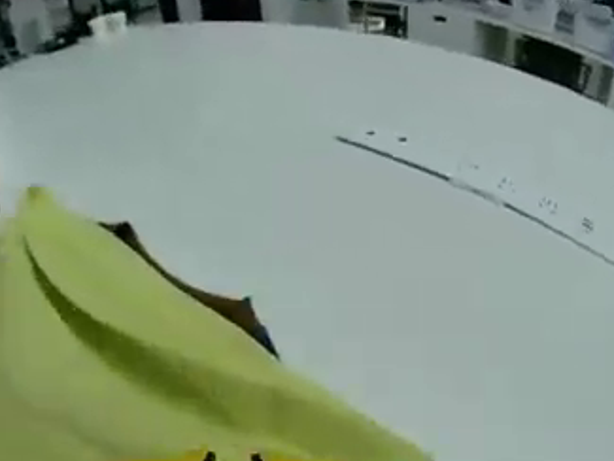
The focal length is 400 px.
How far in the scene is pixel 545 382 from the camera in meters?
0.18

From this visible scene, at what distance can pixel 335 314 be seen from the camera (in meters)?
0.21

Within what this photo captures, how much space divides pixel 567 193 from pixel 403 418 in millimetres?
297

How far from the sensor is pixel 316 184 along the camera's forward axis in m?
0.32

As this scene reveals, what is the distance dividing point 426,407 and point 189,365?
11.3 centimetres

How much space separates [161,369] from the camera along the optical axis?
0.557ft

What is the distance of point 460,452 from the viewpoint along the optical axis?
0.492 feet

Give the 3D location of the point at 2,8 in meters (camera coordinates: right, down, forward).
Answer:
(-4.050, -3.421, 3.838)

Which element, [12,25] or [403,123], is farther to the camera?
[12,25]

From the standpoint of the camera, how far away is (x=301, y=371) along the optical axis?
0.18 m

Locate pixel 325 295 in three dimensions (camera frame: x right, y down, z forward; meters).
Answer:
(0.011, 0.037, 0.227)

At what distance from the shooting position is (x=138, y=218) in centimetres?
28.8

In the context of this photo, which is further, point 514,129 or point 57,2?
point 57,2

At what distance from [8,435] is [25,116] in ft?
2.03

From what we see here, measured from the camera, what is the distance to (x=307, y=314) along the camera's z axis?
21.5 cm

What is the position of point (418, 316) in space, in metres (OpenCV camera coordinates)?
(0.063, 0.046, 0.215)

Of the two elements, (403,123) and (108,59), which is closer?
(403,123)

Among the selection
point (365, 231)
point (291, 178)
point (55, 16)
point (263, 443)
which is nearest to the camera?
point (263, 443)

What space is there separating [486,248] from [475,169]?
11.8 centimetres

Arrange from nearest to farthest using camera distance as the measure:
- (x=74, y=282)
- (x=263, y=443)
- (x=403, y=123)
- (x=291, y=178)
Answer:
(x=263, y=443) < (x=74, y=282) < (x=291, y=178) < (x=403, y=123)

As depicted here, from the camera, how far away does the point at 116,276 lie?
228 millimetres

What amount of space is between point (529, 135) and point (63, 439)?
0.54 m

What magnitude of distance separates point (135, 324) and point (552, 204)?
1.129ft
